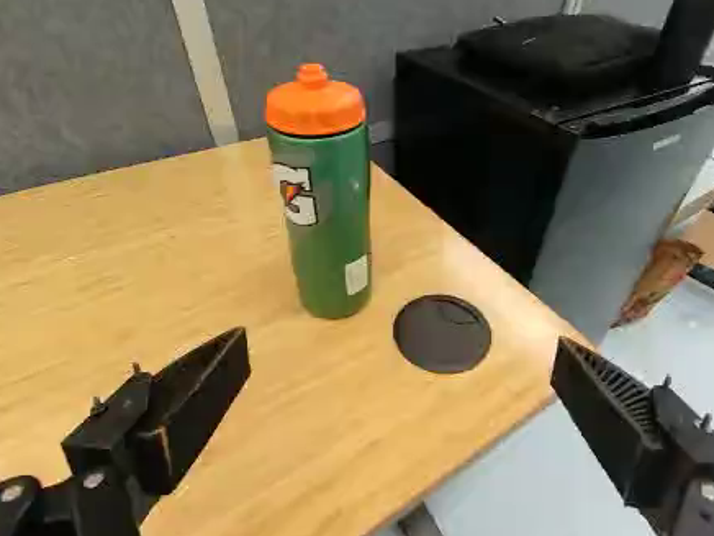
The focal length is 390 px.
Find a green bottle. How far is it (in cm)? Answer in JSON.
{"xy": [331, 217], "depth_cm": 29.7}
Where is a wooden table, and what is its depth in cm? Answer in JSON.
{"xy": [76, 271], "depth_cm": 41.4}
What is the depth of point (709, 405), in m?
1.100
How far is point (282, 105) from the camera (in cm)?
25.2
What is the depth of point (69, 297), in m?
0.385
